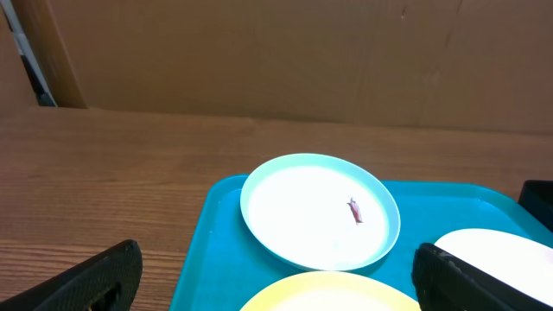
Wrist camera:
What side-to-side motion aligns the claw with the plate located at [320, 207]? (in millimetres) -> It's 53 mm right.
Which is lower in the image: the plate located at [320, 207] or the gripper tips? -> The gripper tips are lower in the image.
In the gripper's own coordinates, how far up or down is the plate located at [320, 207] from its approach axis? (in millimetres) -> Move 141 mm down.
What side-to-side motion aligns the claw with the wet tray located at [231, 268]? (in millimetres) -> It's 47 mm left.
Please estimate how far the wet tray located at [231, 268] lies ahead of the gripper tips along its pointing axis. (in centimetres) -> About 13.1 cm, forward only.
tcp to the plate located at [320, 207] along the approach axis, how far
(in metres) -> 0.218 m.
